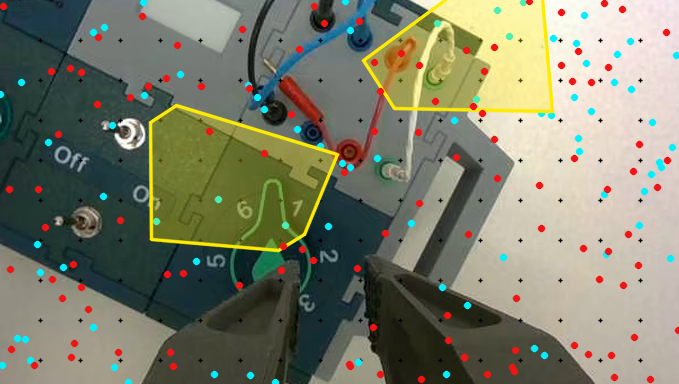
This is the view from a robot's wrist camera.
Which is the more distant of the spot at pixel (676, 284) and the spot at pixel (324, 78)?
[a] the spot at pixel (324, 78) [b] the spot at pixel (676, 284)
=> b
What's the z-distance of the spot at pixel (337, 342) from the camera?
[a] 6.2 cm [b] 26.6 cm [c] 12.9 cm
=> b
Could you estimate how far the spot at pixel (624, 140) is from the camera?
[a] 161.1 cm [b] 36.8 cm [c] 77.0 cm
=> b
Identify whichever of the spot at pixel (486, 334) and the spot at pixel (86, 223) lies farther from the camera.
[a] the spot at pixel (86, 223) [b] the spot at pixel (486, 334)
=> a
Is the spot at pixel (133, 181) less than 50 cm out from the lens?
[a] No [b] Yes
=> b
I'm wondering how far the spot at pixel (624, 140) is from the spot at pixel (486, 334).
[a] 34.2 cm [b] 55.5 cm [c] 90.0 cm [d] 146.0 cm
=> a
